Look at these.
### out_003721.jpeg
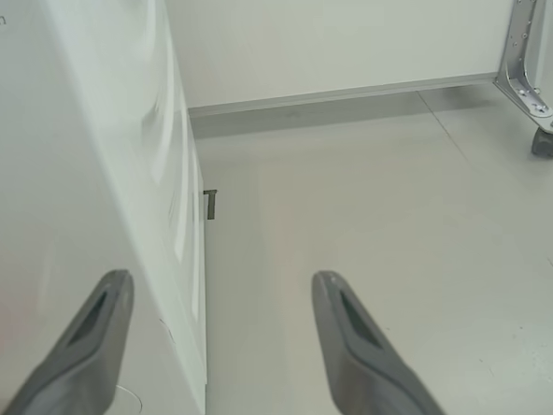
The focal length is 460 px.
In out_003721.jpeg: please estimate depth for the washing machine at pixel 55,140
221mm
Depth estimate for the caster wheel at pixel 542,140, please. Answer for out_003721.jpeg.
789mm
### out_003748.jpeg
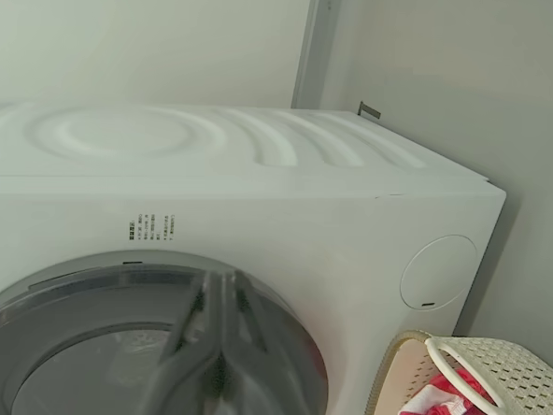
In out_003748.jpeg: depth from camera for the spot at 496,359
431mm
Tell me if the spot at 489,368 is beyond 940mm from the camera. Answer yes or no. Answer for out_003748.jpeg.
no
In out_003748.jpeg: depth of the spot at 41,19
771mm
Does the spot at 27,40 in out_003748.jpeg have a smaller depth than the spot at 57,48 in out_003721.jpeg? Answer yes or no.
no
